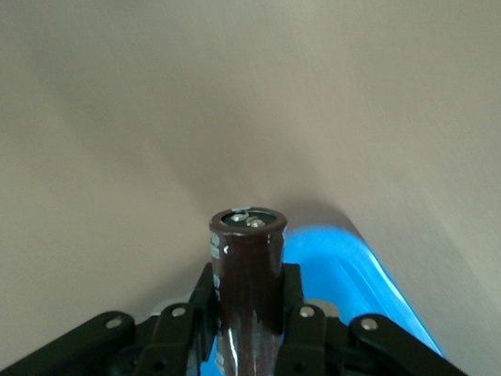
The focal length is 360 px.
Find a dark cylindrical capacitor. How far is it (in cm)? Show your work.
Position in the image: (247, 235)
Opposite edges: (216, 294), (281, 294)
Span in pixels = 281 - 216 = 65 px
Physical span ≈ 2.4 cm
Distance = focal length * physical span / span in pixels = 360 * 2.4 / 65 = 13.3 cm
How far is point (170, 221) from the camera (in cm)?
24.8
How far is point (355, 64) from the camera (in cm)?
22.0
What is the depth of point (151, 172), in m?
0.245
